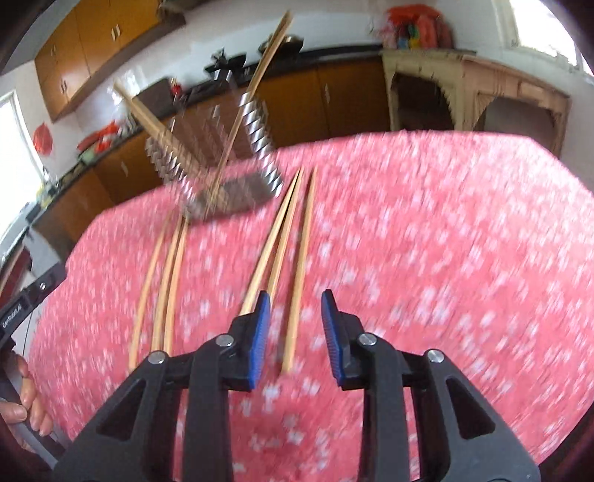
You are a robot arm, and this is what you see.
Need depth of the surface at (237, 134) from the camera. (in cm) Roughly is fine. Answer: 22
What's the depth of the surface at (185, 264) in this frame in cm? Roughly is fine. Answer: 23
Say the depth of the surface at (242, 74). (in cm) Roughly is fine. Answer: 114
